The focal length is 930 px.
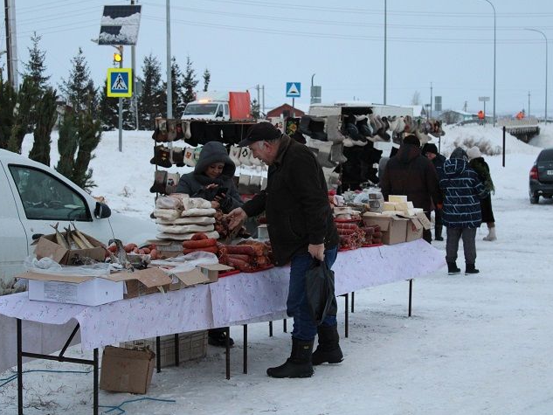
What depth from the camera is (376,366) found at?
7639 mm

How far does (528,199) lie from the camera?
28.4 m

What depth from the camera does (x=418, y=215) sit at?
974 centimetres

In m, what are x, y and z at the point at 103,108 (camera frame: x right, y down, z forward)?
(-9.15, -5.22, 49.17)

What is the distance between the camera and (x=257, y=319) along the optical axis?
7.09 metres

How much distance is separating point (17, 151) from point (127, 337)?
8843 millimetres

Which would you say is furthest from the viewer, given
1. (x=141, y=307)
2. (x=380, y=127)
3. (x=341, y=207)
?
(x=380, y=127)

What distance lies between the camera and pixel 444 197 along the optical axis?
12.8 metres

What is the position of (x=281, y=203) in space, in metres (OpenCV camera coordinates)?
(0.04, -0.03, 7.04)

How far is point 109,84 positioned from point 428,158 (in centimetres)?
1210

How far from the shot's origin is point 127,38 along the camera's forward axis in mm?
25272

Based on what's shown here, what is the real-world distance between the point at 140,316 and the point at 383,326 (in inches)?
155

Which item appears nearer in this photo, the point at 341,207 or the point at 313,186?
the point at 313,186

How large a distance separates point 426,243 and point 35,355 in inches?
197

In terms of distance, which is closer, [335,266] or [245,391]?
[245,391]

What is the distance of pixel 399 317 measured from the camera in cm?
985

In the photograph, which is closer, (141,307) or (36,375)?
(141,307)

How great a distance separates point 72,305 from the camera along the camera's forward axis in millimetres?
5708

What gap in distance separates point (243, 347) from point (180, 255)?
1.34 metres

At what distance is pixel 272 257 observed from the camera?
7.32 metres

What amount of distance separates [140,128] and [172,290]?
50.5m

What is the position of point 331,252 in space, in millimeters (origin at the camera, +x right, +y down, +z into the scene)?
(434, 358, 7329)

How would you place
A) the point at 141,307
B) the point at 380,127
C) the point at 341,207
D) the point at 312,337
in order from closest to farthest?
the point at 141,307 → the point at 312,337 → the point at 341,207 → the point at 380,127
